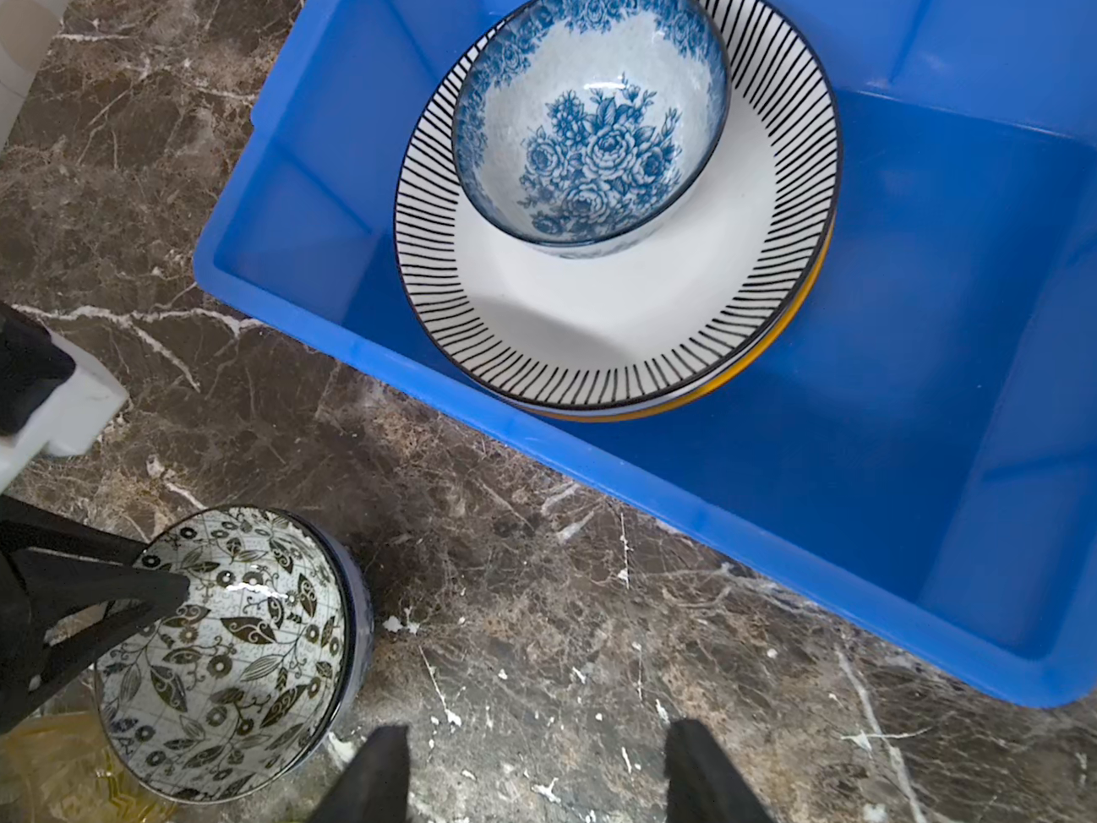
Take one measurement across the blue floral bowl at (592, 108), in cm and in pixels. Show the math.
Physical span ≈ 10.9 cm
Opposite edges: (487, 42), (694, 178)
Span in pixels = √((694 - 487)² + (178 - 42)²) = 248 px
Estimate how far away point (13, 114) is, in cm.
53.5
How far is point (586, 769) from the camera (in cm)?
27.2
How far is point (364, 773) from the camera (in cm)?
8.0
